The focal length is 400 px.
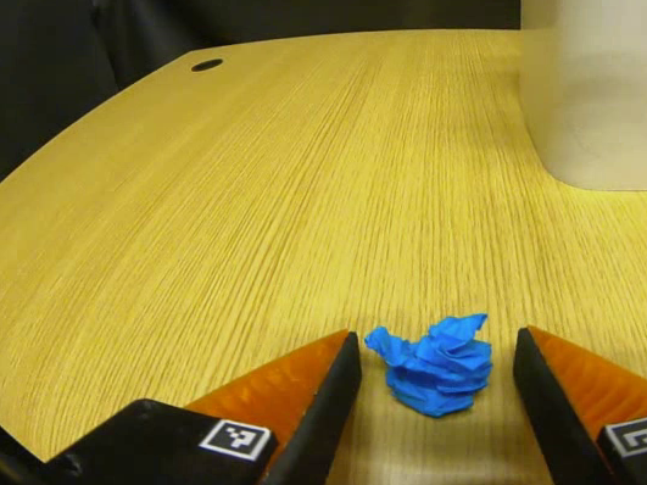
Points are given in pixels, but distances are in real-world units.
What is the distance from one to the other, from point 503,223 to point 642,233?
81mm

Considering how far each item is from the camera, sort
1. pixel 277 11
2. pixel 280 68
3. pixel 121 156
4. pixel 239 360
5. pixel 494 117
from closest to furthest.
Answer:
pixel 239 360
pixel 494 117
pixel 121 156
pixel 280 68
pixel 277 11

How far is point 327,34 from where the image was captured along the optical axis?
22.36 inches

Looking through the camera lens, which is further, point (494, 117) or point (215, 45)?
point (215, 45)

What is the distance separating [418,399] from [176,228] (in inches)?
7.24

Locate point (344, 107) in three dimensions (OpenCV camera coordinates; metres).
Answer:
(0.014, -0.136, 0.332)

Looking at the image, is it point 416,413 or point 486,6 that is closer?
point 416,413

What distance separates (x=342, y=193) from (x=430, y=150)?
0.244 ft

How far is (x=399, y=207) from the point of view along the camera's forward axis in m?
0.217

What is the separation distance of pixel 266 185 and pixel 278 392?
17.4 centimetres

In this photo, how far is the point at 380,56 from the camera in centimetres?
43.8

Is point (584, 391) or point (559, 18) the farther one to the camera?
point (559, 18)

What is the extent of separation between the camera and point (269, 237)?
0.219 metres

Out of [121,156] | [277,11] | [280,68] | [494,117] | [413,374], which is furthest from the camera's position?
[277,11]

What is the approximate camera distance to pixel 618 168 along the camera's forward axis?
6.99 inches

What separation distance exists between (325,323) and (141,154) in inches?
10.72

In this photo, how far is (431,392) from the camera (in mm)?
130

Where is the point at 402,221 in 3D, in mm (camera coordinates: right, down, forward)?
(43, -13, 209)

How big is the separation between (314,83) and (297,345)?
33.2 centimetres

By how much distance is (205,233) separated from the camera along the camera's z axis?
232mm

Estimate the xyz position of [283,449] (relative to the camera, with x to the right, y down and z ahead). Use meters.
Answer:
(-0.014, 0.059, 0.086)

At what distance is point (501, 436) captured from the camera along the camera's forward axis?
116 millimetres

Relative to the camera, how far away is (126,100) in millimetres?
496
